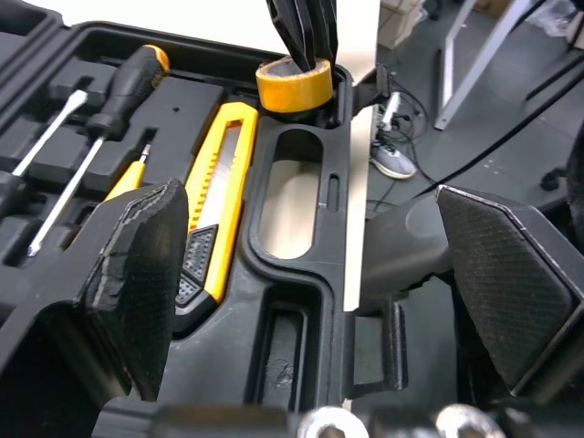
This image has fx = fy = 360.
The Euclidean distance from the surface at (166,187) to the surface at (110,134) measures 13.2 centimetres.
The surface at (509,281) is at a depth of 7.0 centimetres.
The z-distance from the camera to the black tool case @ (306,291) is 15.3 centimetres.
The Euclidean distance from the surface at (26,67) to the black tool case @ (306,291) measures 20.8 centimetres.
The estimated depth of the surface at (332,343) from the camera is 13.5 centimetres.
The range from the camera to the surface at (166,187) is 8.8 centimetres.
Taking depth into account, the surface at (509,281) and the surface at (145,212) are 7.3 centimetres apart.
